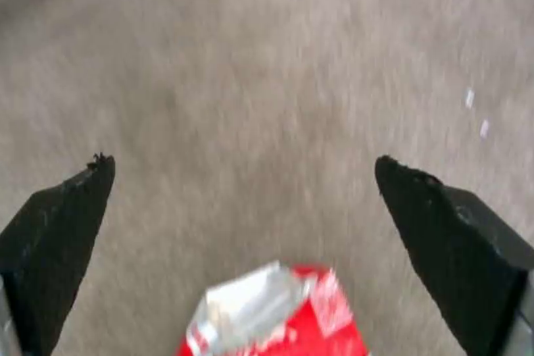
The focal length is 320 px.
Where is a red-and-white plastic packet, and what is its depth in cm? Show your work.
Location: (277, 321)
Endpoints: (192, 319), (353, 319)
Apparent span = 353 - 192 = 161 px
Real span ~ 13.2 cm
Depth = focal length * real span / apparent span = 320 * 13.2 / 161 = 26.2 cm
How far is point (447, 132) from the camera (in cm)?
33.8
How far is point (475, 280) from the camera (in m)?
0.078
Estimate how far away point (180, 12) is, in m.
0.382
